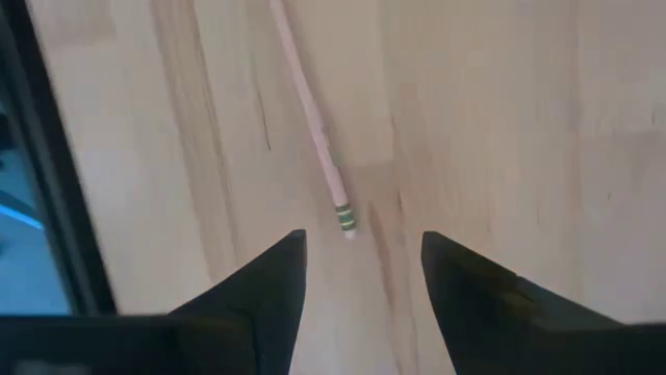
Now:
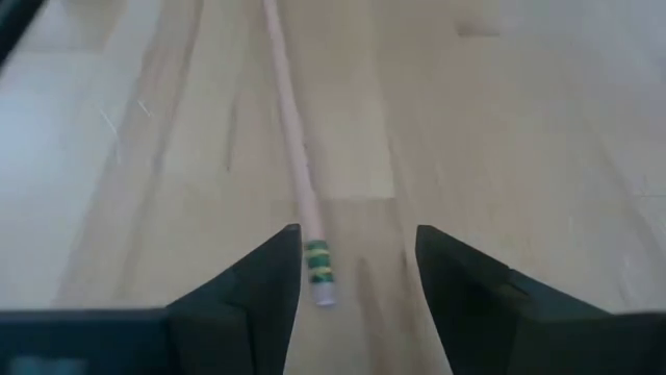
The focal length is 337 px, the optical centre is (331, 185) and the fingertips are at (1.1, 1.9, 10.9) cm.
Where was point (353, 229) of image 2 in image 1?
[365, 190]
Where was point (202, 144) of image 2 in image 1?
[244, 130]
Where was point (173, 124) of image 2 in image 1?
[215, 113]
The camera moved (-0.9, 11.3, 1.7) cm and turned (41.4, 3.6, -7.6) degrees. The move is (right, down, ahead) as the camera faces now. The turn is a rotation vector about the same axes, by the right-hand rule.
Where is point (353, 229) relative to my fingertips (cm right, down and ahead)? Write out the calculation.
Match in image 1: (365, 190)
Lens distortion: small
Without the rotation = (365, 190) rotated by (-41.4, -3.6, 7.6) degrees = (329, 495)
Disparity in y = 495 - 229 = 266 px
Pixels from centre = 495 - 185 = 310 px
Depth = (focal length · move down - pixels from centre · move ahead) / disparity = (337 · 11.3 - 310 · 1.7) / 266 = (3808.1 - 527) / 266 = 3281.1 / 266 = 12.3 cm
Right of the camera = (x - centre x) · depth / focal length = (353 - 331) · 12.3 / 337 = 0.8 cm
Down from the camera = (y - centre y) · depth / focal length = (229 - 185) · 12.3 / 337 = 1.6 cm
Offset = (right, down, depth) - fingertips = (0.8, 1.6, 12.3) - (1.1, 1.9, 10.9) = (-0.3, -0.3, 1.4) cm
Would closing now pinch that exact spot? maybe
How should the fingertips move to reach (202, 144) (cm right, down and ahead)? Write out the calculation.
Match in image 1: (244, 130)
Lens distortion: small
Without the rotation = (244, 130) rotated by (-41.4, -3.6, 7.6) degrees = (196, 381)
Disparity in y = 381 - 144 = 237 px
Pixels from centre = 381 - 185 = 196 px
Depth = (focal length · move down - pixels from centre · move ahead) / disparity = (337 · 11.3 - 196 · 1.7) / 237 = (3808.1 - 333.2) / 237 = 3474.9 / 237 = 14.7 cm
Right of the camera = (x - centre x) · depth / focal length = (202 - 331) · 14.7 / 337 = -5.6 cm
Down from the camera = (y - centre y) · depth / focal length = (144 - 185) · 14.7 / 337 = -1.8 cm
Offset = (right, down, depth) - fingertips = (-5.6, -1.8, 14.7) - (1.1, 1.9, 10.9) = (-6.7, -3.7, 3.8) cm
Would closing now pinch that exact spot? no
